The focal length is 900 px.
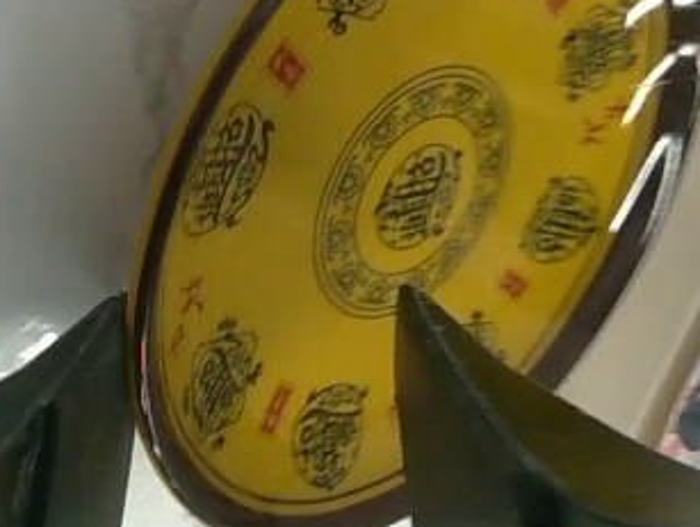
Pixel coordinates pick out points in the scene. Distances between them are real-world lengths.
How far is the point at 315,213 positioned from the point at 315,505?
67mm

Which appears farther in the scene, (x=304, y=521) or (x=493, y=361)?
(x=304, y=521)

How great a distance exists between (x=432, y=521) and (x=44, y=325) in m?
0.072

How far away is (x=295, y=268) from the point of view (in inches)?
6.63

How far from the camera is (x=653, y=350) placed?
256 mm

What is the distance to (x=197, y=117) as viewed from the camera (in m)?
0.132

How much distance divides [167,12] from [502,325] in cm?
12.2

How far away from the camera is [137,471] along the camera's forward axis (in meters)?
0.177

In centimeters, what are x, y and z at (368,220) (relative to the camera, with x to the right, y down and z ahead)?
(0.3, -0.9, 17.7)

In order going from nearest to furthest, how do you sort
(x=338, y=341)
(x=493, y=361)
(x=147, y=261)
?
(x=493, y=361)
(x=147, y=261)
(x=338, y=341)

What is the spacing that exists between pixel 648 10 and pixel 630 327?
9.9 centimetres

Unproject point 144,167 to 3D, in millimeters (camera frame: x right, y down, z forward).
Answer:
(-33, -16, 142)

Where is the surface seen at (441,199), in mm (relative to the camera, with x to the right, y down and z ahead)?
(19, -14, 189)

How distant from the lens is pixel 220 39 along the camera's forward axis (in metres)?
0.138

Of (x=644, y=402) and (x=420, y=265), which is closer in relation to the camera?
(x=420, y=265)

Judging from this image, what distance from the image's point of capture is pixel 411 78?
16.5 centimetres

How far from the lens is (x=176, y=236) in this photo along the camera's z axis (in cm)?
14.2

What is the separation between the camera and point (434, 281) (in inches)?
7.89

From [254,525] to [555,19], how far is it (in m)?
0.118

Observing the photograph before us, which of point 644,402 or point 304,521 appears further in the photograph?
point 644,402

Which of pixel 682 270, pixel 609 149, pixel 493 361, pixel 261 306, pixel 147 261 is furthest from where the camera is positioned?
pixel 682 270

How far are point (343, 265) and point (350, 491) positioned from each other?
0.055m

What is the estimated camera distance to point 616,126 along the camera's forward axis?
211 millimetres
